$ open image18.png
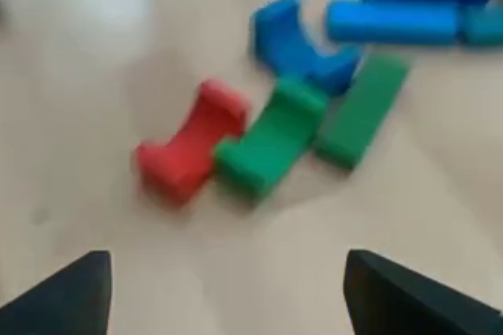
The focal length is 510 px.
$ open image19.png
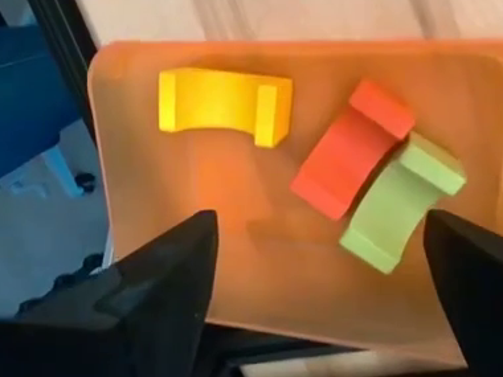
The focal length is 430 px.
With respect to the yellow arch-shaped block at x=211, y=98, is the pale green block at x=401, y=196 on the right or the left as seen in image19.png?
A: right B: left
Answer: A
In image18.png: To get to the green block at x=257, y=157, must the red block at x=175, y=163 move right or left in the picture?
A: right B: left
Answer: A
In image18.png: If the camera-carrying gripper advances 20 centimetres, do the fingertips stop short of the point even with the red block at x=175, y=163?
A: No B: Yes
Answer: A
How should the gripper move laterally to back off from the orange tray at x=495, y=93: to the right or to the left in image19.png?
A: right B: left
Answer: B
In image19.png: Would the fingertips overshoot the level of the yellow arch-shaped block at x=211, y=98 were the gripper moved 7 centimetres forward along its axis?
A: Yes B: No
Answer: B
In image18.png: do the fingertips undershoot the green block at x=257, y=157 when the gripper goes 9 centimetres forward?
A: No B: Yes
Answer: B
